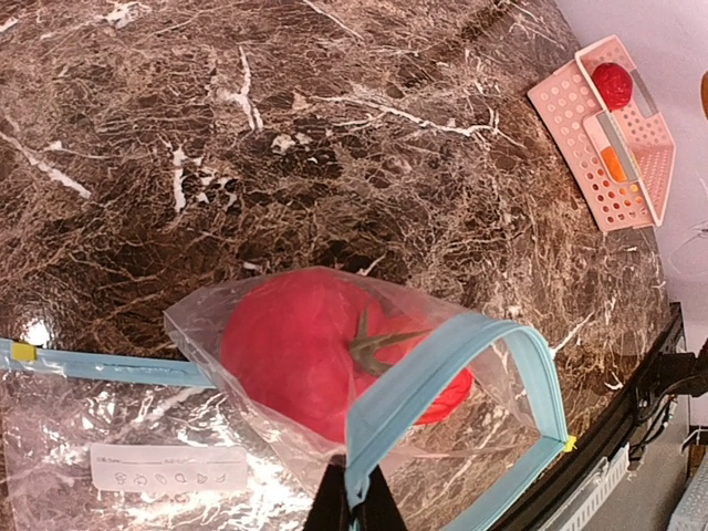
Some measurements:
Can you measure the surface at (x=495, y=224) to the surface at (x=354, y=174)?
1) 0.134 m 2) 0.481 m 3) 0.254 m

1) 0.134 m

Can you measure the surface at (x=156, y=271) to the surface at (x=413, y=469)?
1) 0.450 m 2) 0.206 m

2) 0.206 m

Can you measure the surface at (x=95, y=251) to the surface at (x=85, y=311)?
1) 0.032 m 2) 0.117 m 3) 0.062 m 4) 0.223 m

1) 0.032 m

